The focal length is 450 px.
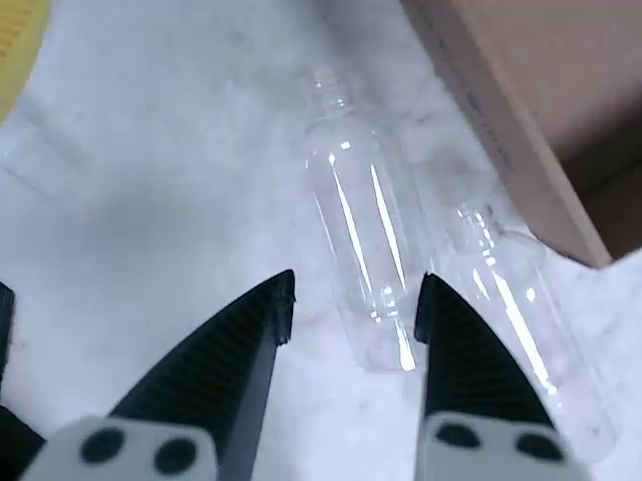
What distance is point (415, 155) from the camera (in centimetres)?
19.0

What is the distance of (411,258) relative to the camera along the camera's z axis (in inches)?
7.94

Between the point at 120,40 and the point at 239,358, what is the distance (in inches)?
5.65

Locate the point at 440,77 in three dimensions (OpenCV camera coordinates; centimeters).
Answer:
(4.5, -6.6, 18.3)

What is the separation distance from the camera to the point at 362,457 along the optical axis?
0.224m

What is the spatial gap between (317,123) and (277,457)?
0.165 m

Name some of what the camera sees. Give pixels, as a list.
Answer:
- clear bottle [361, 230]

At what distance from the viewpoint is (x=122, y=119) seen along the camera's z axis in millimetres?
185

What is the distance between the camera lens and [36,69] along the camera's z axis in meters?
0.181

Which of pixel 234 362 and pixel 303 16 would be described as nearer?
pixel 234 362

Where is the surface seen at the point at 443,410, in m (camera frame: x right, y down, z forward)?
(0.021, 0.032, 0.086)

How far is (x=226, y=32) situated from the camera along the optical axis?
0.178 m

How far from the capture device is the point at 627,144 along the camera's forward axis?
0.618 feet

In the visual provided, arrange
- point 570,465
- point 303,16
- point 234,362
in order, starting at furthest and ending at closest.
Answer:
point 303,16 → point 234,362 → point 570,465

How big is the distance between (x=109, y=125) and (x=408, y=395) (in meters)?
0.179

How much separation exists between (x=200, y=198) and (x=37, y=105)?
75 mm

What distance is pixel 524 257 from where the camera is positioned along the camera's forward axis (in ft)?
0.659

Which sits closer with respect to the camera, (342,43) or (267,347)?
(267,347)
